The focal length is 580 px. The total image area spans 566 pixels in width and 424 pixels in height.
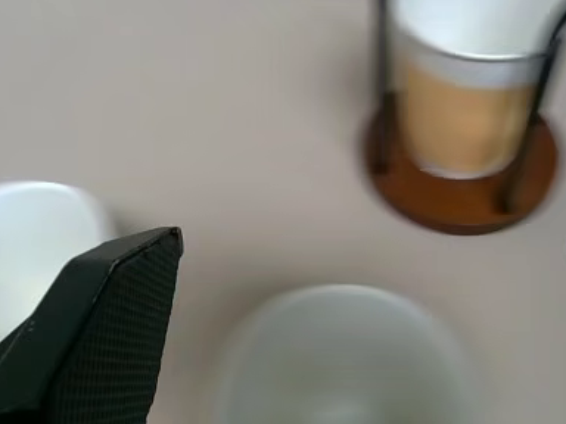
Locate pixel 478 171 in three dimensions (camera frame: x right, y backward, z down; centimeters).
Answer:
(9.6, -28.2, -2.0)

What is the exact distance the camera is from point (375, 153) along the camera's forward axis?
308 mm

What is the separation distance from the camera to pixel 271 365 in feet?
0.649

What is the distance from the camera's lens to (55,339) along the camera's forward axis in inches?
2.60

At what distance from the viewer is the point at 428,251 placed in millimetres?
280

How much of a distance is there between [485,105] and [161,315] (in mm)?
190

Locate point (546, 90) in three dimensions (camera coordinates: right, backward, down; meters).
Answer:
(0.108, -0.232, -0.050)

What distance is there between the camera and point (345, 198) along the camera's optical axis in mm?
303

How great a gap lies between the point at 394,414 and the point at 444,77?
0.136 meters

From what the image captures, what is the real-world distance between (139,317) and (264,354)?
0.114 m

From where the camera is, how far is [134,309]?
8.2 cm

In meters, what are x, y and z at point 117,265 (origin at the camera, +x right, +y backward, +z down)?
(-0.022, -0.078, 0.007)

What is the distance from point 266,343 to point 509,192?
0.153 meters

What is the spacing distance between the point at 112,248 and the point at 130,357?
17 mm

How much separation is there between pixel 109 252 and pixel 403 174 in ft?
0.758

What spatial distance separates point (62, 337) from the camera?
66 millimetres

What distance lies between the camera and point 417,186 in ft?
0.957

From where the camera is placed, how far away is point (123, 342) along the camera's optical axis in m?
0.077
